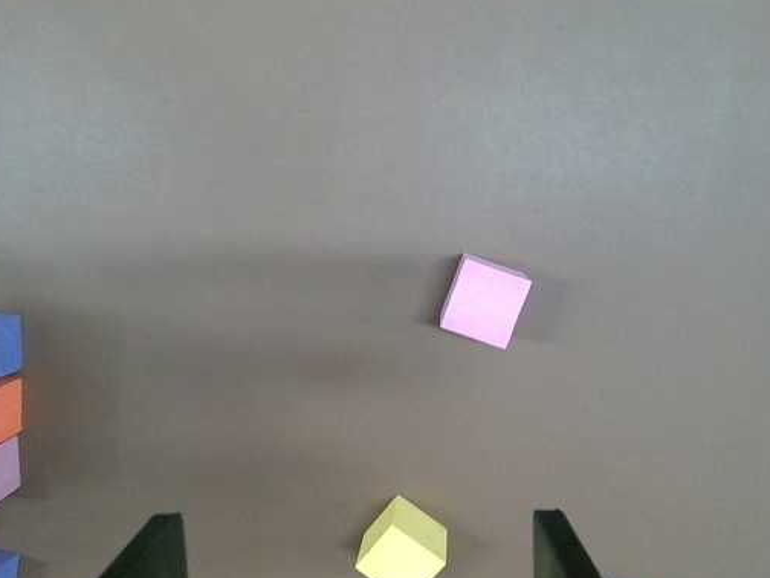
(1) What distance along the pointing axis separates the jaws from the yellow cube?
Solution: 36.0 cm
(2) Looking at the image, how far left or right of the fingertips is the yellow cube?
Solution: Right 1.9 cm
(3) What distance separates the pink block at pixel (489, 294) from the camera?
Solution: 49.3 cm
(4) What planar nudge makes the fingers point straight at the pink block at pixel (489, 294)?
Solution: Right 8.9 cm and up 3.0 cm
